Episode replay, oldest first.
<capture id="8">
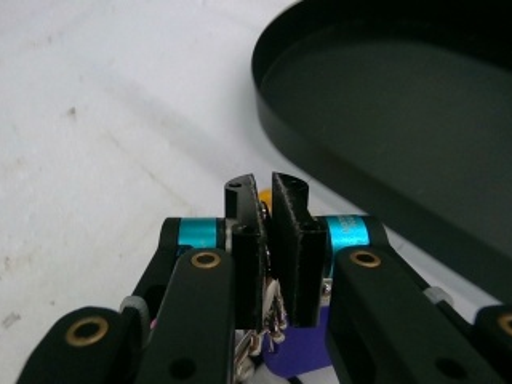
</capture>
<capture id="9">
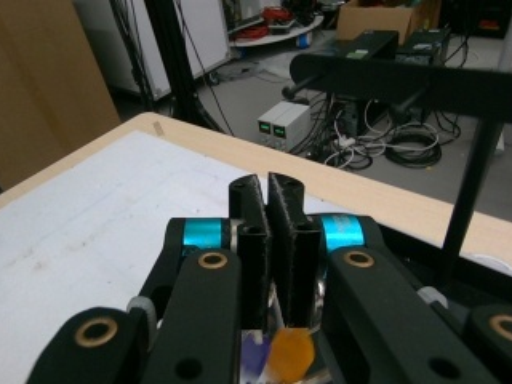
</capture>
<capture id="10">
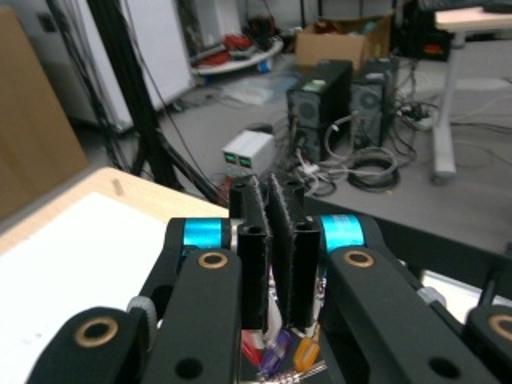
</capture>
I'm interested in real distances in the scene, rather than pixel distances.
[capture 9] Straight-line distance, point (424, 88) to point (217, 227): 16.0 centimetres.
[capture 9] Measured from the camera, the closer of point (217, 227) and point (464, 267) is point (217, 227).
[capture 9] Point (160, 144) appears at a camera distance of 56.7 centimetres.
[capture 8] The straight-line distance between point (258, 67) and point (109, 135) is 10.6 centimetres.
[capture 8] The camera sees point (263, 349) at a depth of 12.0 centimetres.
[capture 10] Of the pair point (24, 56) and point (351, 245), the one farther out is point (24, 56).
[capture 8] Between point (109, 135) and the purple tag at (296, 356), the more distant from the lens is point (109, 135).
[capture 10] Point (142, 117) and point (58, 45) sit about 99.7 centimetres from each other.
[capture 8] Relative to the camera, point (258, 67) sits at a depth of 21.7 centimetres.
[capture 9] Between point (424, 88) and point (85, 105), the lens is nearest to point (424, 88).
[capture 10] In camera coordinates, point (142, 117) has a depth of 135.7 centimetres.
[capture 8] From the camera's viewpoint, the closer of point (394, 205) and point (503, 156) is point (394, 205).
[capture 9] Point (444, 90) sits 19.1 centimetres from the camera.
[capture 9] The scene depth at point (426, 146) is 154.3 centimetres.
